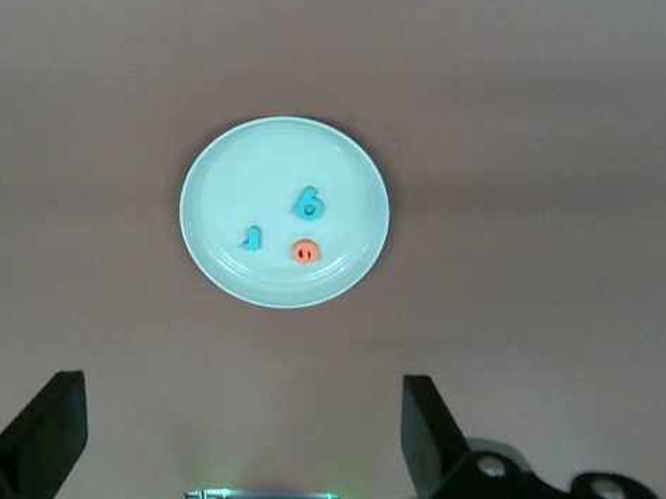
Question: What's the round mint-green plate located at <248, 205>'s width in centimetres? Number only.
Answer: 19.7

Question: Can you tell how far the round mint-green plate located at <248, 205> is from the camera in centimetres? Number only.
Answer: 53.1

